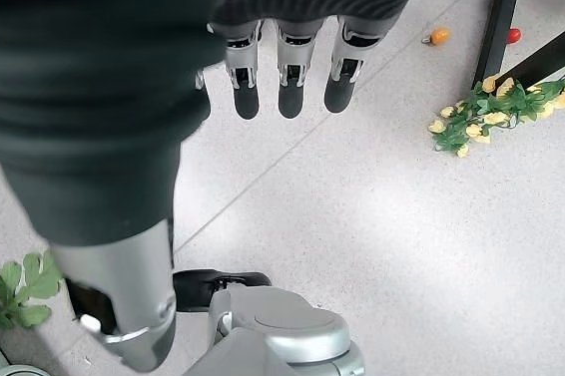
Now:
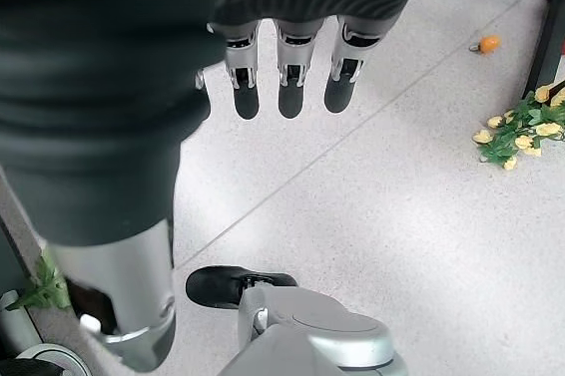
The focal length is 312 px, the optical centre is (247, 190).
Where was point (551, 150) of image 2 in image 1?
[499, 136]
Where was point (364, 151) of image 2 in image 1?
[328, 145]
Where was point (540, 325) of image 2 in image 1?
[495, 300]
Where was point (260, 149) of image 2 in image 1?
[225, 148]
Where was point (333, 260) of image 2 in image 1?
[304, 255]
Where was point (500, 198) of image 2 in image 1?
[454, 184]
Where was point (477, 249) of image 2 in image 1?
[436, 234]
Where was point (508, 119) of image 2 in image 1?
[459, 109]
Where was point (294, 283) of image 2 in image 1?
[267, 281]
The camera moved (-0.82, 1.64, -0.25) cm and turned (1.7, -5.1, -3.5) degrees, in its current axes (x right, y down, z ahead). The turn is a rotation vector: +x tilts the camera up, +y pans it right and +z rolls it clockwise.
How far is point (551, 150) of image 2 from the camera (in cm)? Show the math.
Match in image 1: (499, 136)
Lens distortion: small
With the camera's turn undone = (499, 136) rotated by (-1.7, 5.1, 3.5) degrees = (550, 159)
Parallax in y = 159 - 150 = 9 px, too small to triangulate
Depth by eye: about 56.4 cm
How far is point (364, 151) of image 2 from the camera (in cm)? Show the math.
Match in image 1: (328, 145)
Lens distortion: small
With the camera's turn undone = (328, 145) rotated by (-1.7, 5.1, 3.5) degrees = (360, 159)
Parallax in y = 159 - 151 = 8 px, too small to triangulate
Depth by eye: about 58.6 cm
